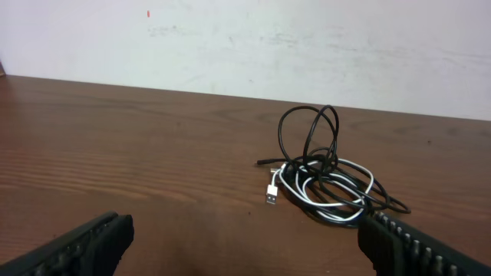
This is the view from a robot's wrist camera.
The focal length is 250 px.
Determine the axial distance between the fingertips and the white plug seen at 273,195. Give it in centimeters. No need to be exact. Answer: about 19cm
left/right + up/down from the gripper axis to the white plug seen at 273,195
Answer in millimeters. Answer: right 35mm, then down 140mm
